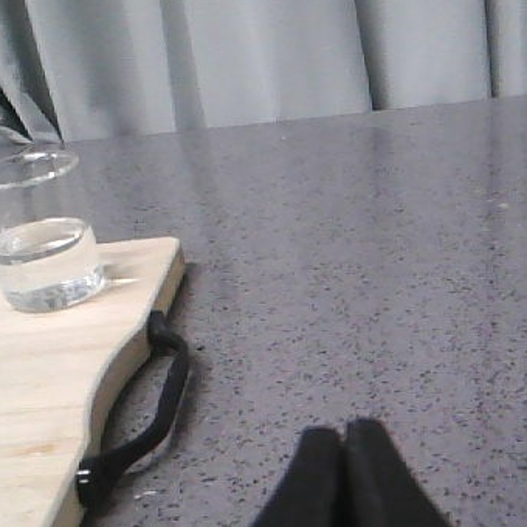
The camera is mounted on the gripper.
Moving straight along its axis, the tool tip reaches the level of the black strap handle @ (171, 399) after 5.7 inches.
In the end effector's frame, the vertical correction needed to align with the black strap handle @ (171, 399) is 2.7 inches down.
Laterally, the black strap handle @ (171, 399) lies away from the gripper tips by 2.5 inches left.
